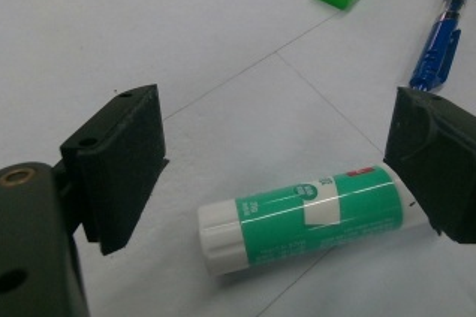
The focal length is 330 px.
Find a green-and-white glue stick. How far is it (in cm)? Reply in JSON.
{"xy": [259, 229], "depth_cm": 11.0}
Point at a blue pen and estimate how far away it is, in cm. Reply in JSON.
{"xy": [430, 77], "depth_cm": 15.8}
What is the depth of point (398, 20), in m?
0.188
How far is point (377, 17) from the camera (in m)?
0.189
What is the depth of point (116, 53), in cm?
17.8
